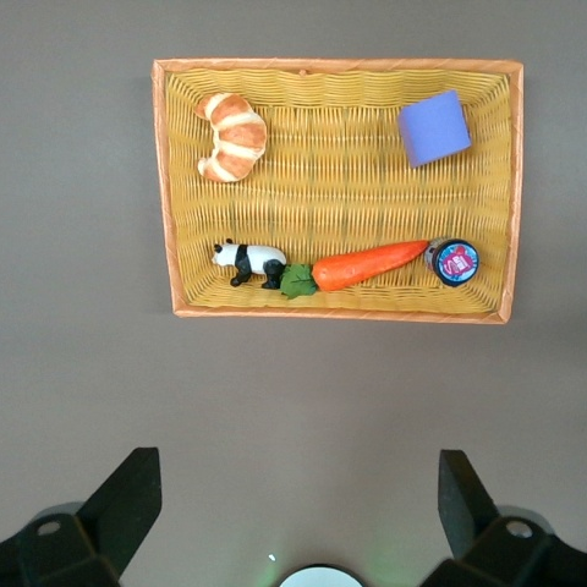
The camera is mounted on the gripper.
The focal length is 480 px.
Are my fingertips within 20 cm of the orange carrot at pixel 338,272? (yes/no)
no

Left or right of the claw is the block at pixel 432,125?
right

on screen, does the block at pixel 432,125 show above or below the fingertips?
above

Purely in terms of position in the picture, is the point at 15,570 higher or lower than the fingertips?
lower

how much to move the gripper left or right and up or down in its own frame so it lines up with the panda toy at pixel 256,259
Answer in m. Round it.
left by 0.08 m, then up by 0.07 m

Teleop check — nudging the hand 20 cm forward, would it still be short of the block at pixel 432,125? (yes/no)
yes

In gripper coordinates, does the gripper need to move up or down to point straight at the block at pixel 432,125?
up

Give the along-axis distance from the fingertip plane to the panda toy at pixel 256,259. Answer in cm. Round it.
roughly 42 cm

